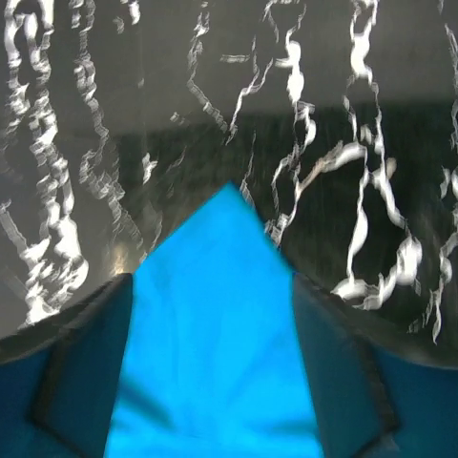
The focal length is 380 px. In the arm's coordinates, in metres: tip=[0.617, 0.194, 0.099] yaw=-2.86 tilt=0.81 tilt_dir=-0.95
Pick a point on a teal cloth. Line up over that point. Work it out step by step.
Teal cloth: pixel (213, 384)
Spot straight below the gripper: (257, 250)
Error right in the image ≈ -0.031 m
Error up in the image ≈ -0.092 m
Image right, in the arm's axes = (cos(yaw), sin(yaw)) = (cos(-2.86), sin(-2.86)) = (-0.961, -0.278)
Image up, in the arm's axes = (-sin(yaw), cos(yaw)) = (0.278, -0.961)
Move = error right × image right + error up × image up = -0.031 × (-0.961, -0.278) + (-0.092) × (0.278, -0.961) = (0.004, 0.097) m
Goal = tip + move = (0.617, 0.194) + (0.004, 0.097) = (0.621, 0.291) m
Length of the move = √(0.004² + 0.097²) = 0.097 m
Lined up to begin with (within 0.02 m)? 0.097 ≥ 0.02, so no
